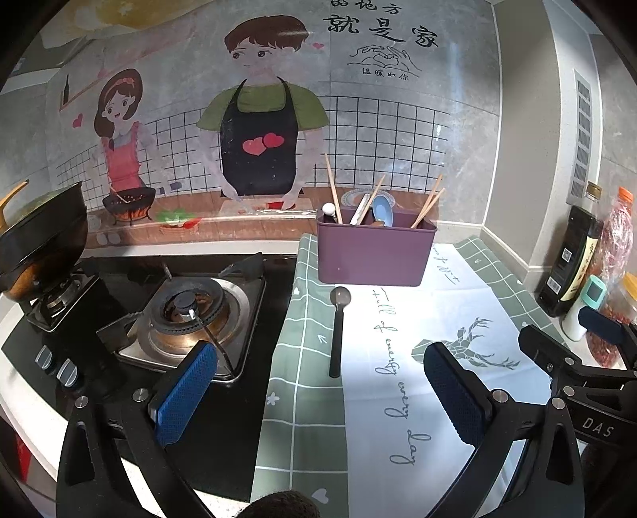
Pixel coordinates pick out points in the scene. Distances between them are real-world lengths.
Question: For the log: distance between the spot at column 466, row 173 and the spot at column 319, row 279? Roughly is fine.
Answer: 42 cm

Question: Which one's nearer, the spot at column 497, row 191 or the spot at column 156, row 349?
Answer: The spot at column 156, row 349

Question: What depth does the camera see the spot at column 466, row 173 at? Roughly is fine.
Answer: 46 cm

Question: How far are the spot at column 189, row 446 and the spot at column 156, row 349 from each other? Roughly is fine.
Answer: 15 cm

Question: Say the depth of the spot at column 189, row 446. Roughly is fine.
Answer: 17 cm

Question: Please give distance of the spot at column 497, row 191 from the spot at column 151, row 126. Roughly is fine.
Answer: 83 cm

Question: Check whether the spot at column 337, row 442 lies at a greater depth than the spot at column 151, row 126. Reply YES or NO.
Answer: NO

